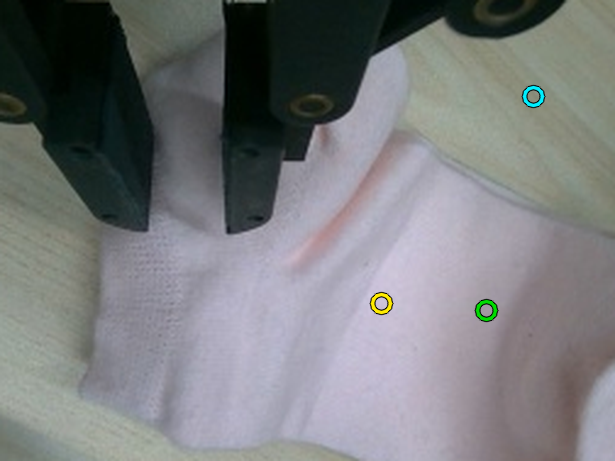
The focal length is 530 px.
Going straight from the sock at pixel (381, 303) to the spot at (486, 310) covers 33 mm.
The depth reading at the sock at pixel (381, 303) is 132 mm.
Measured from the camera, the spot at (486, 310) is 147 mm away.
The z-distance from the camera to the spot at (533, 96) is 160 mm.
